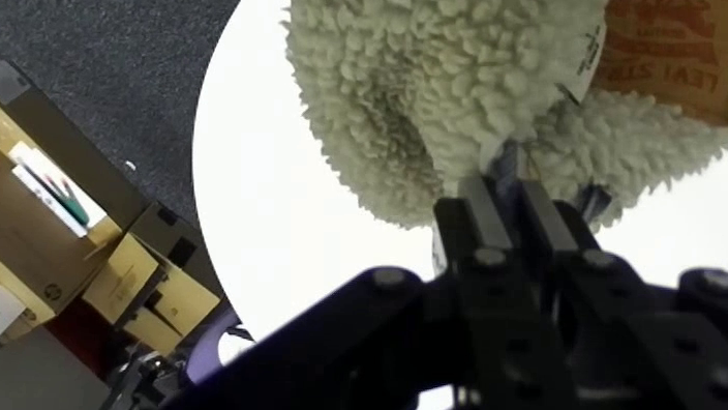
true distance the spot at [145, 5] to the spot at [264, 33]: 42.3in
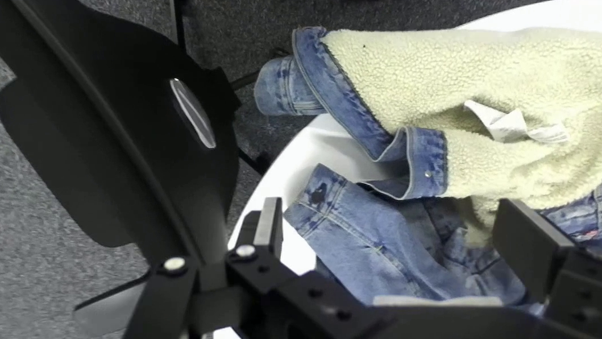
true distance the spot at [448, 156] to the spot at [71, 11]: 17.3in
